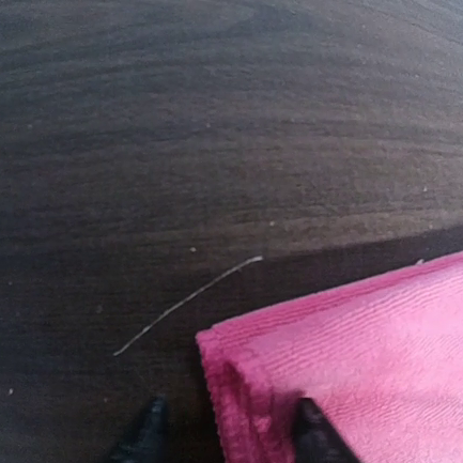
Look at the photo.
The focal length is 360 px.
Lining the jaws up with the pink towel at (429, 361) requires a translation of 6.9 cm to the right and 0.0 cm up.
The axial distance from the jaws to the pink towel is 1.6 cm.
